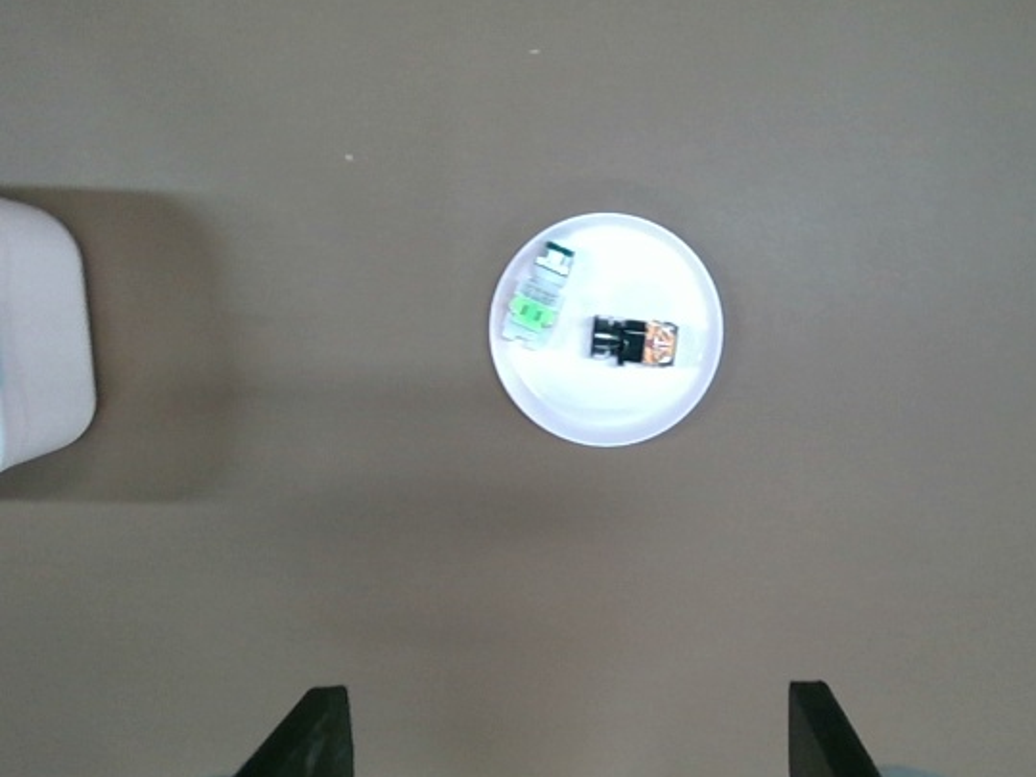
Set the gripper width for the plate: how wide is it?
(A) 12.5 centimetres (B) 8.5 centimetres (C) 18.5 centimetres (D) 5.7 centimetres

C

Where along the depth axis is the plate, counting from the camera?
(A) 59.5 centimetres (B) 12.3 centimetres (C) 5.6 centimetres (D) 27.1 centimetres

A

